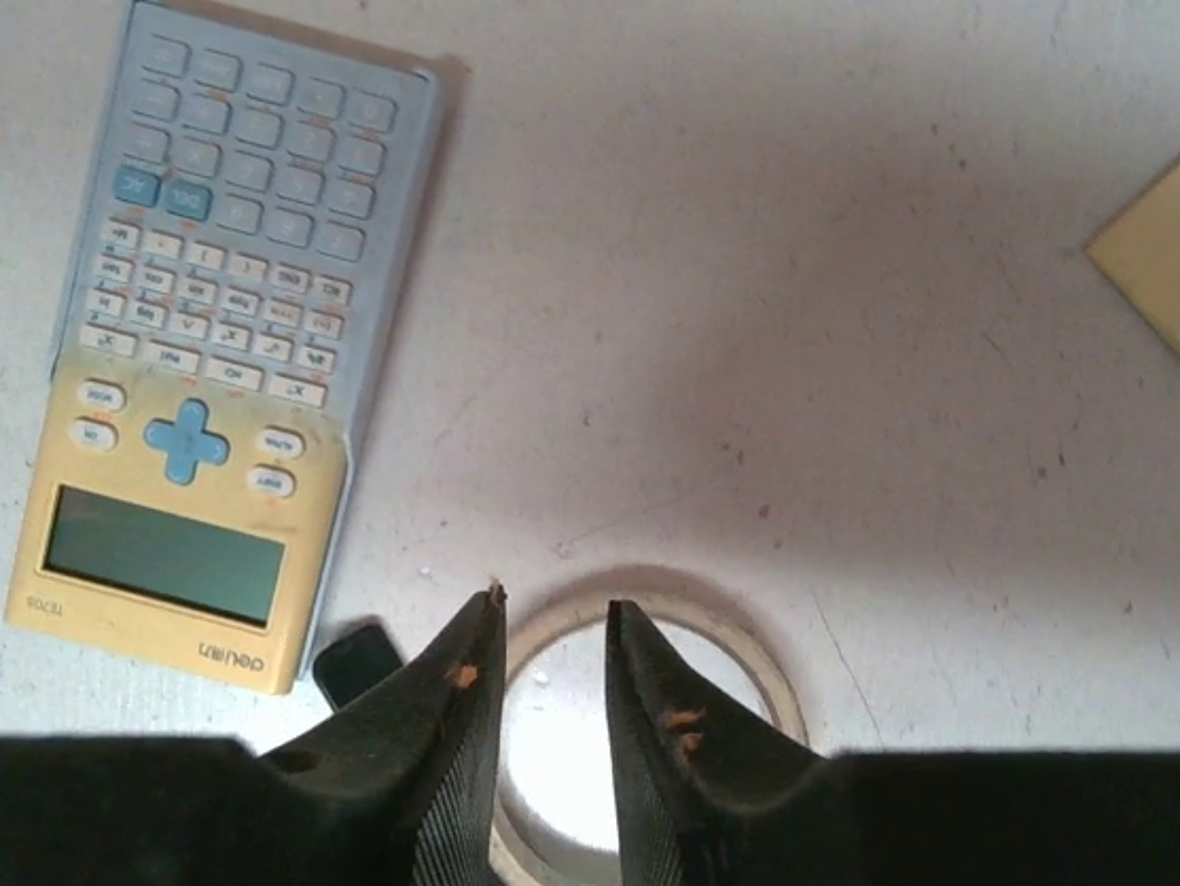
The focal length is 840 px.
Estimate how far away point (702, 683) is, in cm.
10.2
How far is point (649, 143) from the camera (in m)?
0.22
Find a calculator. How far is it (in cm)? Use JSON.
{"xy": [263, 160], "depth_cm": 20.4}
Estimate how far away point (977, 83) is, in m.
0.22
